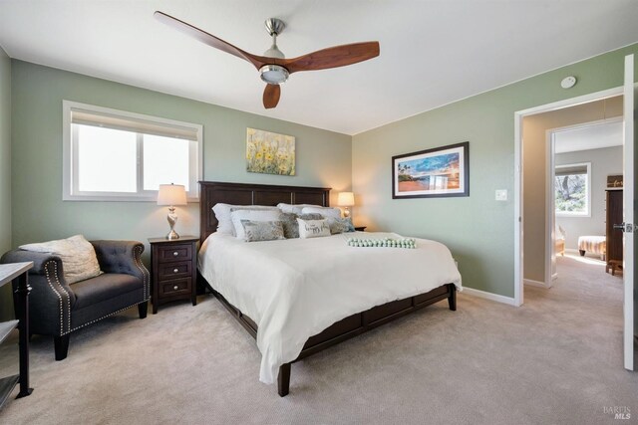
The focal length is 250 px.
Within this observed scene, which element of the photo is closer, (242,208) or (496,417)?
(496,417)

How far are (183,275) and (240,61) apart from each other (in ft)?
7.85

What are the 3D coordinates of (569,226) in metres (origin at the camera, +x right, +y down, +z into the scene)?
(6.40, 0.36, 6.48)

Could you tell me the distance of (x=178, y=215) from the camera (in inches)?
132

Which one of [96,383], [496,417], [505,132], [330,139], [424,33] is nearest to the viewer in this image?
[496,417]

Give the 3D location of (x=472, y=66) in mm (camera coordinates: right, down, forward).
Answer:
(1582, -1515, 2625)

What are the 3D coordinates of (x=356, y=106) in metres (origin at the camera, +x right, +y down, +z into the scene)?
(0.54, -1.54, 3.66)

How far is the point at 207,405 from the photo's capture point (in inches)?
57.9

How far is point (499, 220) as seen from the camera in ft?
10.2

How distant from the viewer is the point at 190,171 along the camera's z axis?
3521 mm

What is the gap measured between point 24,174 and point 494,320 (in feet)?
16.1

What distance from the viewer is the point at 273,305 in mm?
1579

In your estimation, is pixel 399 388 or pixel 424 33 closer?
pixel 399 388

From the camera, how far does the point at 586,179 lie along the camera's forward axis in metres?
6.24

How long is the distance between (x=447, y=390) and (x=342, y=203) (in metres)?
3.35

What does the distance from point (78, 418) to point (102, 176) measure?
250 centimetres

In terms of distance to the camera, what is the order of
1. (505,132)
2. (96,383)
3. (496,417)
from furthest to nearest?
(505,132)
(96,383)
(496,417)

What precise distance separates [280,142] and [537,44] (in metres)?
3.23

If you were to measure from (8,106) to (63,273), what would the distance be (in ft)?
5.95

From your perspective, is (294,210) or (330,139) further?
(330,139)

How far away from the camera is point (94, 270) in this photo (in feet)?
7.89

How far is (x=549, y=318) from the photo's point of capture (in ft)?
8.54

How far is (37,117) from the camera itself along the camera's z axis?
258 cm
